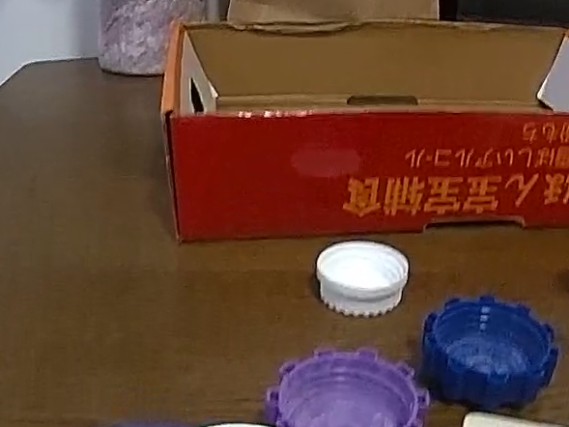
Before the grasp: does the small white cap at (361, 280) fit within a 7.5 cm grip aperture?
yes

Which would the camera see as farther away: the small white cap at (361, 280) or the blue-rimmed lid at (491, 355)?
the small white cap

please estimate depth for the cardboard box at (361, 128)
34 cm

